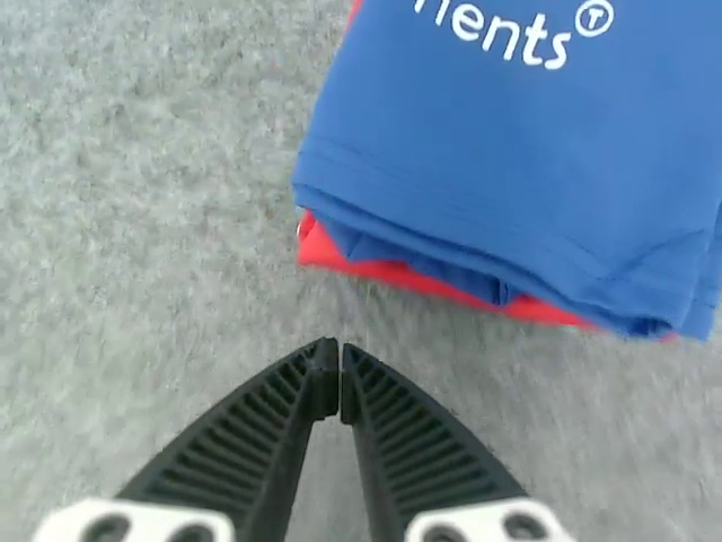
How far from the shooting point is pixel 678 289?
158 mm

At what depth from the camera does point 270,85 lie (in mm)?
256

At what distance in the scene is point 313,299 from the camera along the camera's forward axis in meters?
0.239

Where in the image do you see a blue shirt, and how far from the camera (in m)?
(530, 148), 0.170 m

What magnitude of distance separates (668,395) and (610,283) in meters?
0.106

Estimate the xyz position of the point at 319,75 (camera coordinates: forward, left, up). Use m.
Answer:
(0.257, 0.026, 0.099)

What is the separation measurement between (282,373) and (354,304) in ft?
0.400

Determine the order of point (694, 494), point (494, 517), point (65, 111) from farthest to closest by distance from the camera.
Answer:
point (65, 111)
point (694, 494)
point (494, 517)

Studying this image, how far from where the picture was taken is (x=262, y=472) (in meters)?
0.087

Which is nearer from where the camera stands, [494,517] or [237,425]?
[494,517]

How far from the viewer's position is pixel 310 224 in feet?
0.674

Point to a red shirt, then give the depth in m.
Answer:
(415, 278), 0.197 m

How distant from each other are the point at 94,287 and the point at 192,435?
17.9cm

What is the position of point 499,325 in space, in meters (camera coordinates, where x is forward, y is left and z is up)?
(0.237, -0.059, -0.025)

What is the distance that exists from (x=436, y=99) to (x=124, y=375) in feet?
0.598

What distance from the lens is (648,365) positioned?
0.234m

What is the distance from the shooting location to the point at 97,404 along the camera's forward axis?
0.761 feet

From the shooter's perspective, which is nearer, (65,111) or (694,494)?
(694,494)

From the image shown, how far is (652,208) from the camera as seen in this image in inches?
6.55
